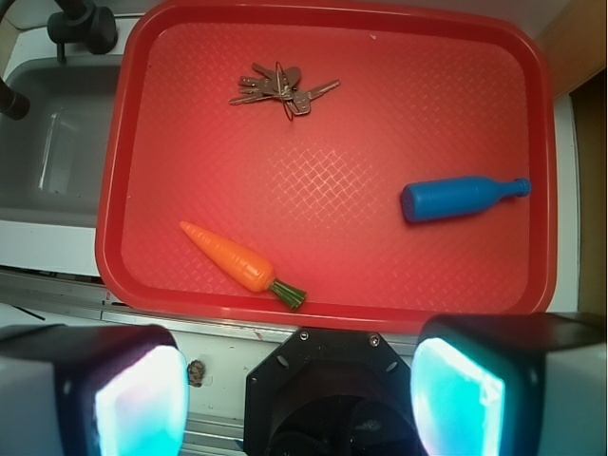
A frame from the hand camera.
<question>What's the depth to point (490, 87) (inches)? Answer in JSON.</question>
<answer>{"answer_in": 12}</answer>
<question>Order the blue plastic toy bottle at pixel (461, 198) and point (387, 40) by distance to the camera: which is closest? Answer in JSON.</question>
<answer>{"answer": "blue plastic toy bottle at pixel (461, 198)"}</answer>
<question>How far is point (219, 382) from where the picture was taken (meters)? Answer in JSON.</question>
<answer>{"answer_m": 0.29}</answer>
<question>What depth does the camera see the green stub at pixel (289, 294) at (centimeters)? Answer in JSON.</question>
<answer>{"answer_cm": 27}</answer>
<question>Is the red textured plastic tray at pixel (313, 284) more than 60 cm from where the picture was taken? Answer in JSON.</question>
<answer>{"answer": false}</answer>
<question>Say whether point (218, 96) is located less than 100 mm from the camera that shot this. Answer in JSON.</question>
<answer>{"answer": false}</answer>
